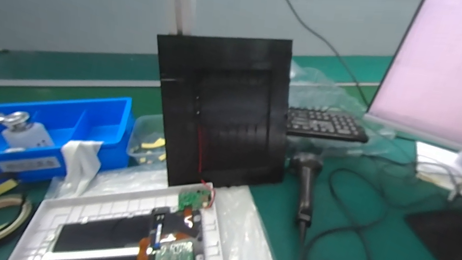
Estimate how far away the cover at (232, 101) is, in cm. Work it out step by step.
Edges: (223, 37), (223, 186)
Real size ≈ 29.6 cm
Apparent size = 186 − 37 = 149 px
Focal length ≈ 220 px
Depth = focal length × real size / apparent size = 220 × 29.6 / 149 = 43.7 cm
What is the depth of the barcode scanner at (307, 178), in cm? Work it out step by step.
Edges: (312, 153), (298, 222)
Real size ≈ 14.5 cm
Apparent size = √((312 − 298)² + (222 − 153)²) = 70 px
Depth = focal length × real size / apparent size = 220 × 14.5 / 70 = 45.6 cm
